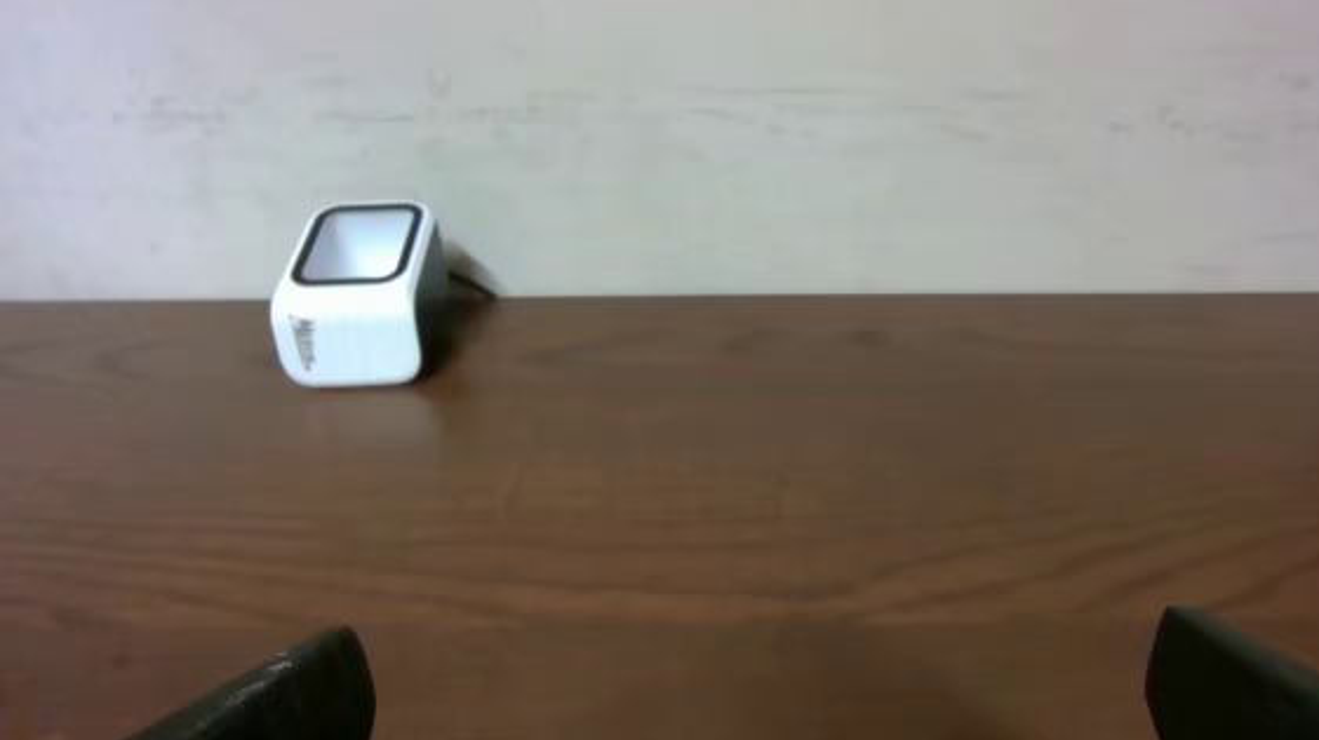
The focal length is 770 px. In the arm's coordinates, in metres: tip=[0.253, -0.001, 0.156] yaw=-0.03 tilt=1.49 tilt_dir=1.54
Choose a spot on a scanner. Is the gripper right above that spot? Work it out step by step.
Scanner: pixel (360, 294)
Where the gripper would land: below the image
Error right in the image ≈ -0.236 m
Error up in the image ≈ 0.370 m
Image right, in the arm's axes = (cos(yaw), sin(yaw)) = (cos(-0.03), sin(-0.03)) = (1.000, -0.030)
Image up, in the arm's axes = (-sin(yaw), cos(yaw)) = (0.030, 1.000)
Move = error right × image right + error up × image up = -0.236 × (1.000, -0.030) + 0.370 × (0.030, 1.000) = (-0.225, 0.377) m
Goal = tip + move = (0.253, -0.001) + (-0.225, 0.377) = (0.028, 0.376) m
Length of the move = √((-0.225)² + 0.377²) = 0.439 m
Lined up (within 0.02 m)? 0.439 ≥ 0.02, so no
